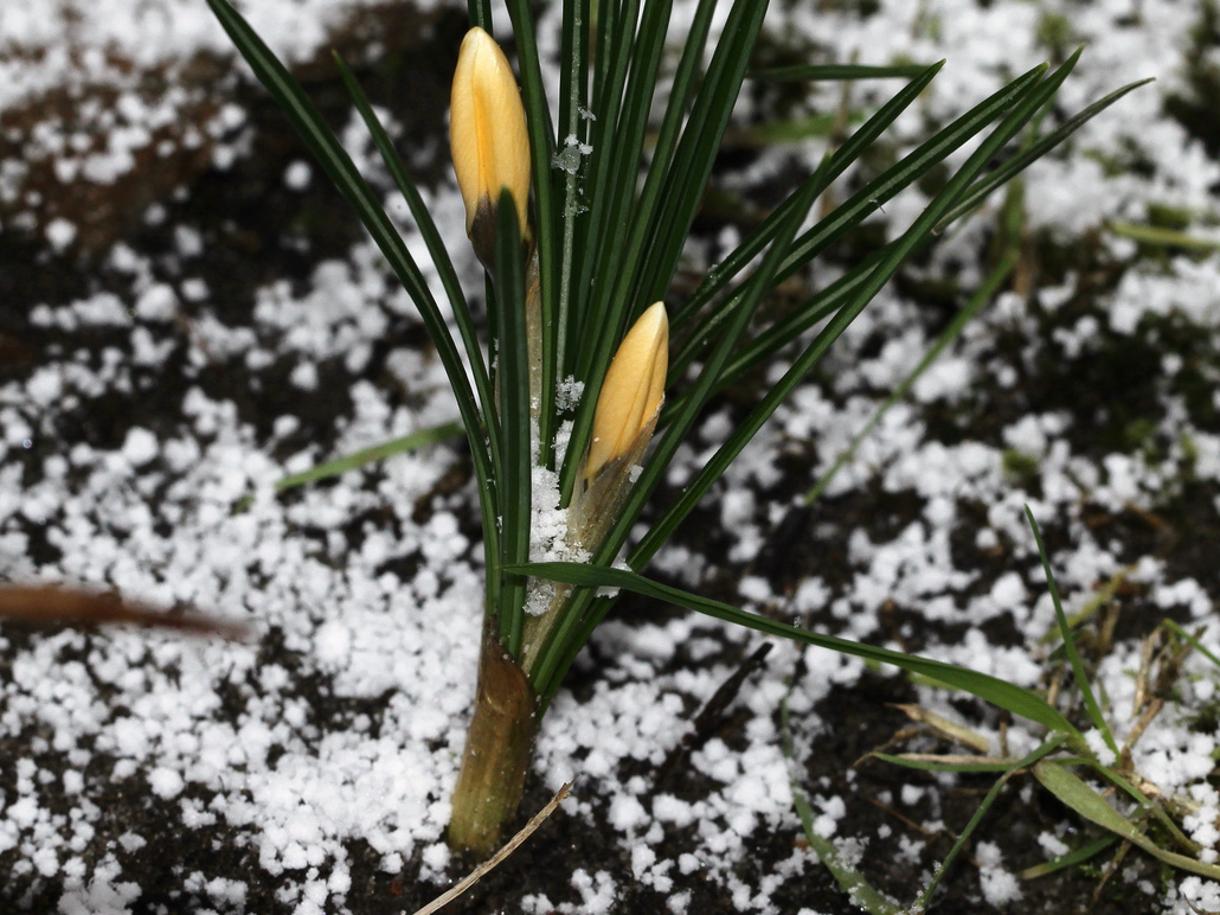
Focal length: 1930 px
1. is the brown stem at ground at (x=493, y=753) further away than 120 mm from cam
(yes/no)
Yes.
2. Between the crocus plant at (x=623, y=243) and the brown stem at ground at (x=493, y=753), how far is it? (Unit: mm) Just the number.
64
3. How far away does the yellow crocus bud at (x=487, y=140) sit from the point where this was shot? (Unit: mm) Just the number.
206
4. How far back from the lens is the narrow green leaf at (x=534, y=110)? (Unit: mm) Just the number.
210
